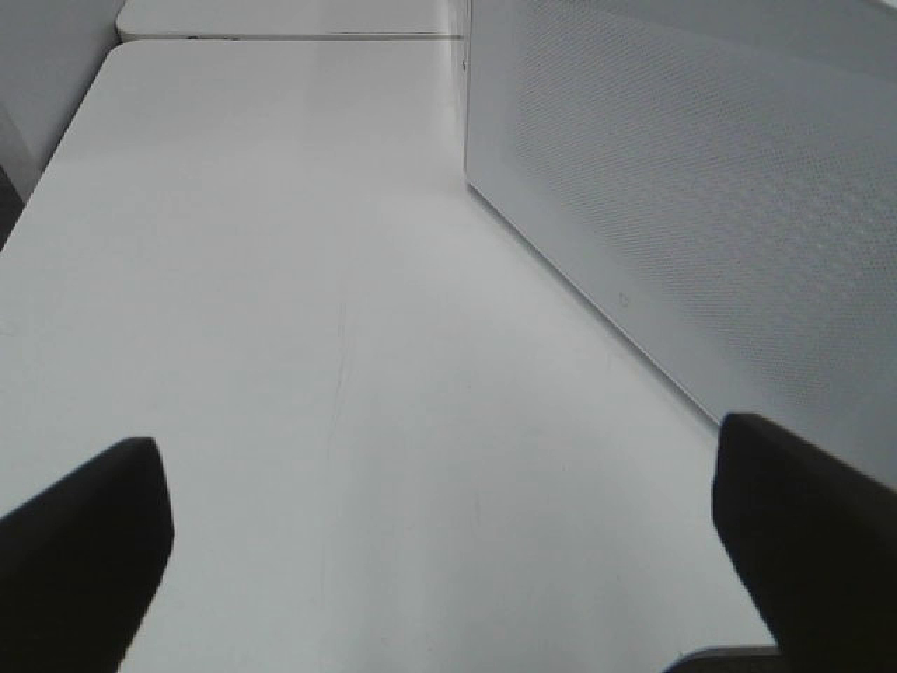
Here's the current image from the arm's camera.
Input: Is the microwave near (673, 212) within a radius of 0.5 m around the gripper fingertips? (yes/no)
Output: yes
